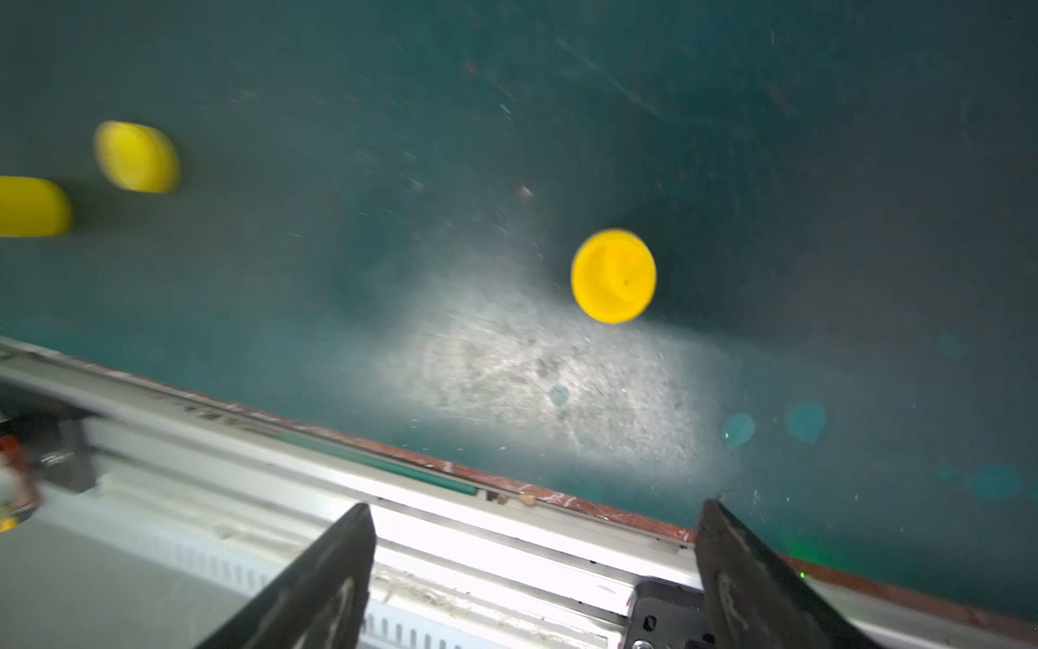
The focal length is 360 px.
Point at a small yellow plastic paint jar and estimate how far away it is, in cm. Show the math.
Location: (613, 275)
Endpoints: (571, 276), (656, 276)
Size in the image = 656 - 571 = 85 px
True size ≈ 3.0 cm
Depth = focal length · true size / size in the image = 360 · 3.0 / 85 = 12.7 cm
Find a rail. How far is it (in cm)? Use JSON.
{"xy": [505, 540], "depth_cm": 21.5}
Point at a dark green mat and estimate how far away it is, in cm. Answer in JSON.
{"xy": [787, 169], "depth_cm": 14.4}
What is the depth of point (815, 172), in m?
0.142
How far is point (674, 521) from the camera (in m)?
0.189
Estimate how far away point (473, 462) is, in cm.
20.7
